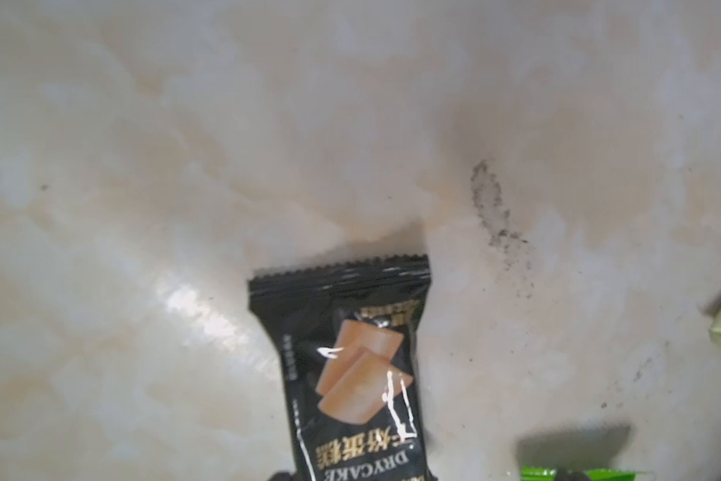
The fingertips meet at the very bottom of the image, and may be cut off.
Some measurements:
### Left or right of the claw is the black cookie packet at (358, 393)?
left

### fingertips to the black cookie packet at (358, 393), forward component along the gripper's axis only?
1.2 in

